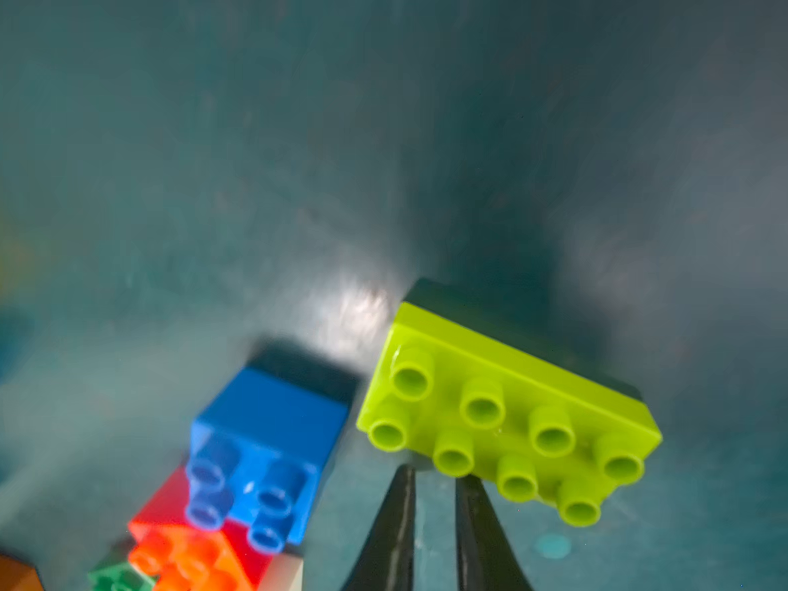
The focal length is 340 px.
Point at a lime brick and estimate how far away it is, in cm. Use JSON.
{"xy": [508, 415], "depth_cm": 7.2}
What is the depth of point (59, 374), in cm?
10.6
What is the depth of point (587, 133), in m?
0.060
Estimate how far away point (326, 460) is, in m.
0.081
